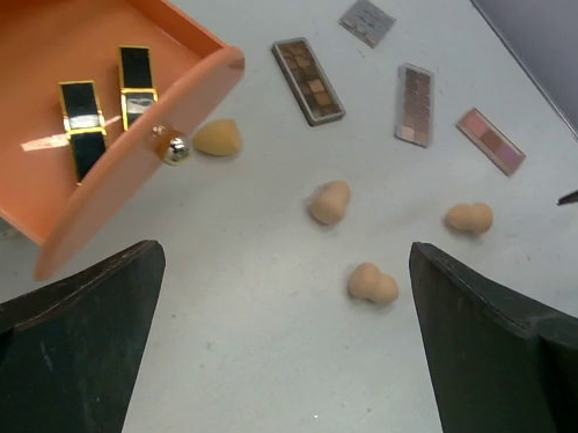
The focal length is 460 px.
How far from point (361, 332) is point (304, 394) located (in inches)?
3.56

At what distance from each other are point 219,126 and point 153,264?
372mm

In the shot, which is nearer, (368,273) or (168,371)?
(168,371)

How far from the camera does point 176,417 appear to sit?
420 mm

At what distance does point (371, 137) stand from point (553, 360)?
552 millimetres

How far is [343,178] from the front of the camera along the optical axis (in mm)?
563

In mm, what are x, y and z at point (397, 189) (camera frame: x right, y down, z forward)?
(140, -35, 579)

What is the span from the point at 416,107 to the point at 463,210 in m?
0.169

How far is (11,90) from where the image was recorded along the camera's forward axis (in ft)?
0.900

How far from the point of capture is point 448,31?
72.0 cm

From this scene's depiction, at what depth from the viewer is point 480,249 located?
0.579 m

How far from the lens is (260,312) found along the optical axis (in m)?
0.476

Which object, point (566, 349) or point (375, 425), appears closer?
point (566, 349)

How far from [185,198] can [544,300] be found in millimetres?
466

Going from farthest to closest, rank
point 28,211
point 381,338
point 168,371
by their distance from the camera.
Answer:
point 381,338 → point 168,371 → point 28,211

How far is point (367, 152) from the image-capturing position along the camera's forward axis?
58.7 cm

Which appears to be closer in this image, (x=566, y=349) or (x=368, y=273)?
(x=566, y=349)

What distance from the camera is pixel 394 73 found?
2.139 feet

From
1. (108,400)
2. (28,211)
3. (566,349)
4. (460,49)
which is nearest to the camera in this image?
(566,349)

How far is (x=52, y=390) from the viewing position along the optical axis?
0.089 m

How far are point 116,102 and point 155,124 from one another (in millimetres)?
58

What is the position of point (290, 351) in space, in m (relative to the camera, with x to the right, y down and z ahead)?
(0.001, 0.138, 0.469)

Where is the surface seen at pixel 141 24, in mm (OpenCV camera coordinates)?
(-108, -141, 331)
